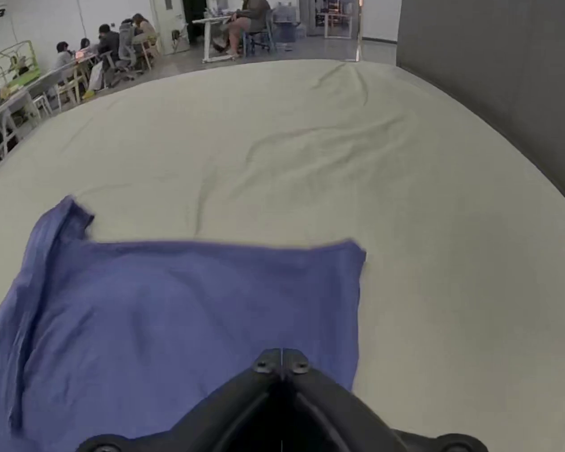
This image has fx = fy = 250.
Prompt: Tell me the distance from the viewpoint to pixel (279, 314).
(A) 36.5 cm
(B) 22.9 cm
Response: (B) 22.9 cm

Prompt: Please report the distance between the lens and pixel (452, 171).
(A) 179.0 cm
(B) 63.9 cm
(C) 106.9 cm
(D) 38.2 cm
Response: (D) 38.2 cm

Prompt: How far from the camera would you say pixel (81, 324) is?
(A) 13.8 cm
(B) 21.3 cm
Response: (B) 21.3 cm

